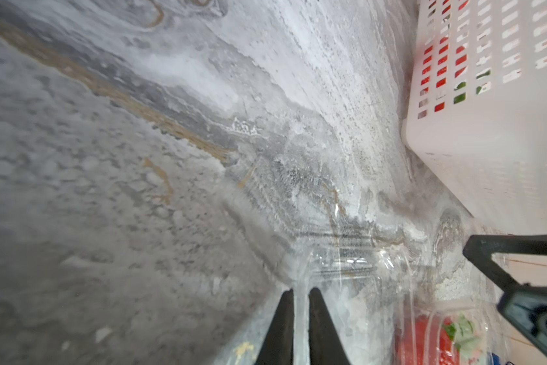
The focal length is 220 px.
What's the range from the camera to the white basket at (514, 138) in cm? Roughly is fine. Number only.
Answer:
13
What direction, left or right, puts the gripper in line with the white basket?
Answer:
right
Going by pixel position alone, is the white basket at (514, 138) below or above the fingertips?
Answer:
above
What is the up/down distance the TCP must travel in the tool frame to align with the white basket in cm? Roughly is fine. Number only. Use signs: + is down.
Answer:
-5
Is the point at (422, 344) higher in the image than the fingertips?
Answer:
no
